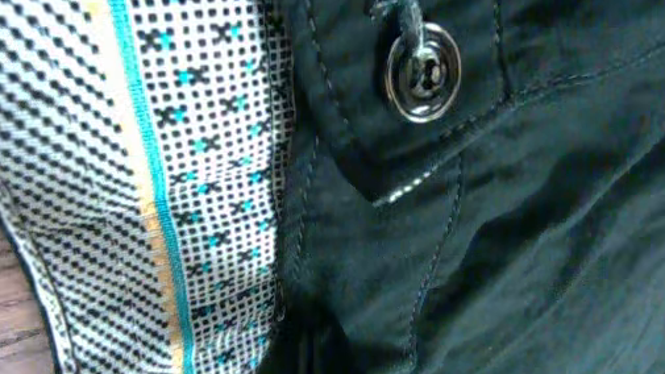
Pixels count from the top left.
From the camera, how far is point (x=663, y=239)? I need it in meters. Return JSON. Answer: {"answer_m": 0.188}
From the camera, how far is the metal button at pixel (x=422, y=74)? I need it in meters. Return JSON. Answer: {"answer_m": 0.083}
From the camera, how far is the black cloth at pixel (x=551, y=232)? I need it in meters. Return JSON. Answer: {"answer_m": 0.134}
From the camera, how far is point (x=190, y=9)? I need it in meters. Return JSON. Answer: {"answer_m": 0.059}
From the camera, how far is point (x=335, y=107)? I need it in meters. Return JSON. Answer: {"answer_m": 0.077}
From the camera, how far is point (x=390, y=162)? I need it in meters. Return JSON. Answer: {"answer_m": 0.089}
